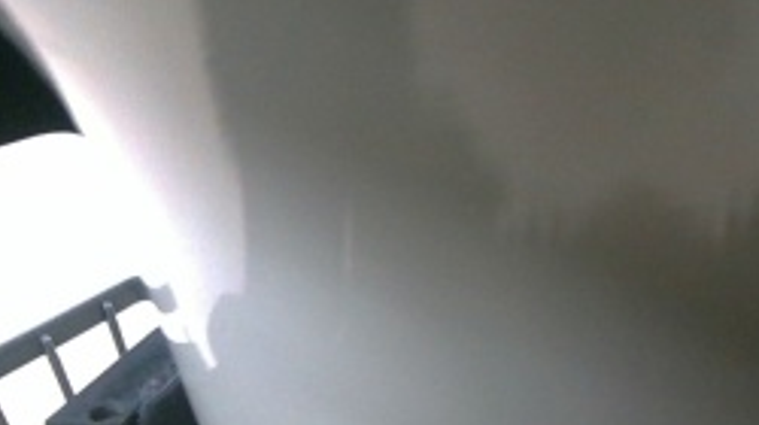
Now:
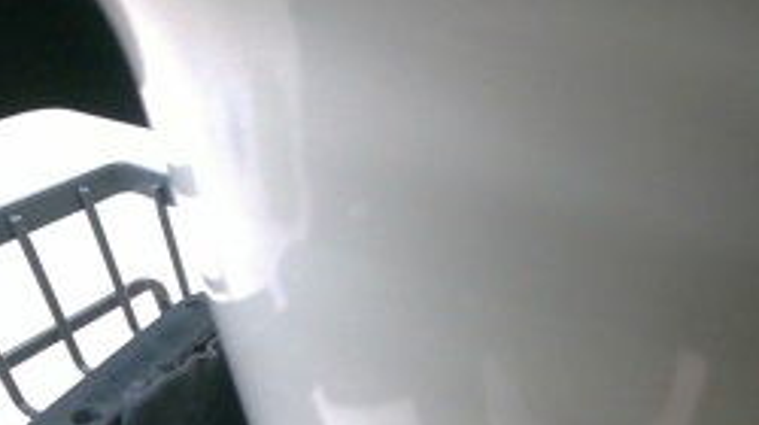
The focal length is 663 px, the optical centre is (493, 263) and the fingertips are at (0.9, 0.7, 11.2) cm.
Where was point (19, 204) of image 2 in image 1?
[51, 323]
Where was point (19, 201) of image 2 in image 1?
[51, 321]
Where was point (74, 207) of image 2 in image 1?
[97, 320]
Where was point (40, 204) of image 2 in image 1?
[70, 321]
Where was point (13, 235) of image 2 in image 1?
[43, 351]
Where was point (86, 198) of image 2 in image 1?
[109, 311]
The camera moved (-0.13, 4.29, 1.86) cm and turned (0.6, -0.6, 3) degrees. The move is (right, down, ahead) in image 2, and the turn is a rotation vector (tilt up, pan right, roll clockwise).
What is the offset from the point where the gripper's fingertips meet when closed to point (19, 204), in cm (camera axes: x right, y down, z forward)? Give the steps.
Same point in image 1: (51, 323)
Lens distortion: small
With the camera's turn undone = (51, 323) rotated by (-0.6, 0.6, -3) degrees = (64, 352)
Disparity in y = 352 - 204 = 148 px
Pixels from centre = 352 - 263 = 89 px
Depth = (focal length * move down - pixels from centre * move ahead) / disparity = (663 * 4.29 - 89 * 1.86) / 148 = (2844.27 - 165.54) / 148 = 2678.73 / 148 = 18.1 cm
Right of the camera = (x - centre x) * depth / focal length = (19 - 493) * 18.1 / 663 = -12.9 cm
Down from the camera = (y - centre y) * depth / focal length = (204 - 263) * 18.1 / 663 = -1.6 cm
Offset = (right, down, depth) - fingertips = (-12.9, -1.6, 18.1) - (0.9, 0.7, 11.2) = (-13.8, -2.3, 6.9) cm
Between the fingers? no
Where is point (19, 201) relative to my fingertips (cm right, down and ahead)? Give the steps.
Same point in image 1: (51, 321)
Lens distortion: small
With the camera's turn undone = (51, 321) rotated by (-0.6, 0.6, -3) degrees = (64, 350)
Disparity in y = 350 - 201 = 149 px
Pixels from centre = 350 - 263 = 87 px
Depth = (focal length * move down - pixels from centre * move ahead) / disparity = (663 * 4.29 - 87 * 1.86) / 149 = (2844.27 - 161.82) / 149 = 2682.45 / 149 = 18.0 cm
Right of the camera = (x - centre x) * depth / focal length = (19 - 493) * 18.0 / 663 = -12.9 cm
Down from the camera = (y - centre y) * depth / focal length = (201 - 263) * 18.0 / 663 = -1.7 cm
Offset = (right, down, depth) - fingertips = (-12.9, -1.7, 18.0) - (0.9, 0.7, 11.2) = (-13.8, -2.4, 6.8) cm
Between the fingers? no
